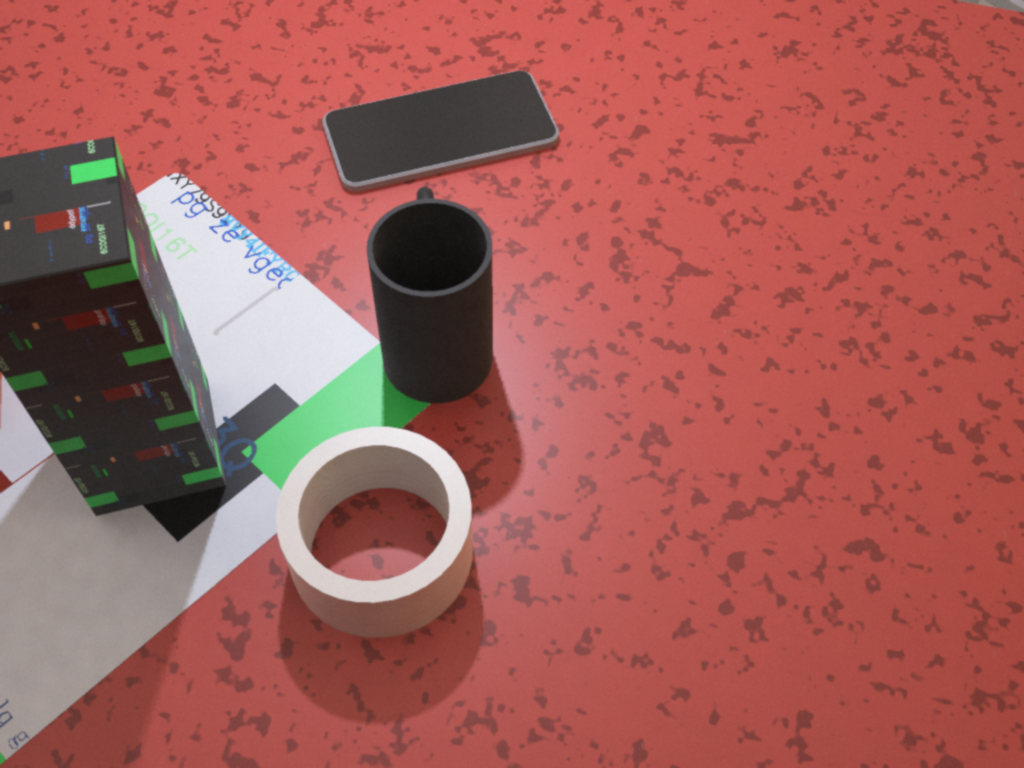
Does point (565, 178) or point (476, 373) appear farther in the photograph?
point (565, 178)

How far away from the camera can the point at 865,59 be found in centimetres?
83.1

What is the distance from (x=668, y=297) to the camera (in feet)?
2.33

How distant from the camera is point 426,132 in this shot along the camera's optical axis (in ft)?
2.54

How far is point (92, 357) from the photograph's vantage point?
51.2cm

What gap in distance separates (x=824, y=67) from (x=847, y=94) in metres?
0.03

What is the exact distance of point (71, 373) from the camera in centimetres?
51.7

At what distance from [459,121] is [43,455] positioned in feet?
1.13

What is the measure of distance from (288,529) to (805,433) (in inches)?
11.73

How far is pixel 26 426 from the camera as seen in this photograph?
0.65 meters

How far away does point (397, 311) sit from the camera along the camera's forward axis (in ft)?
1.96

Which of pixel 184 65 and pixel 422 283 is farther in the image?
pixel 184 65

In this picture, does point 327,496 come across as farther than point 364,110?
No

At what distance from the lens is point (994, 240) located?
2.427 ft

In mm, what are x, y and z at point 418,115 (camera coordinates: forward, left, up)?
(782, 64, 184)

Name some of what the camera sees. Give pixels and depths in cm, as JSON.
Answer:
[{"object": "mug", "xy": [436, 325], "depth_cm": 60.1}]

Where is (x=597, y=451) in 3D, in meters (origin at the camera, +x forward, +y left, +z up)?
(0.651, -0.049, -0.038)

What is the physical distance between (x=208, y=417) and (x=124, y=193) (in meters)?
0.16
